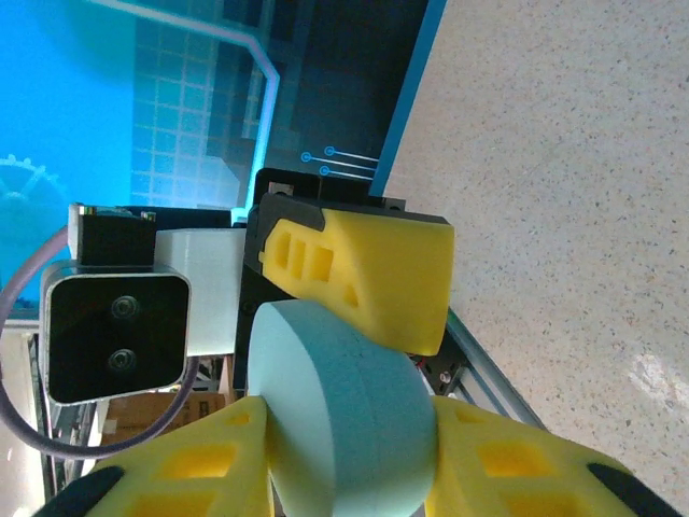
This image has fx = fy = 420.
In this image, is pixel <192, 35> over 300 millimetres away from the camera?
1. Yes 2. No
1.

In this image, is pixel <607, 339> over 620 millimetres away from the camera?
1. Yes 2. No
2.

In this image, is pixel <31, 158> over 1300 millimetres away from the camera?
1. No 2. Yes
1.

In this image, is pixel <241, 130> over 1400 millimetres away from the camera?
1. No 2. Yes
1.

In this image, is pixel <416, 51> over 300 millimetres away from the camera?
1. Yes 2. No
1.

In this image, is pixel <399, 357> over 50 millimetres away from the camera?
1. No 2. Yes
2.

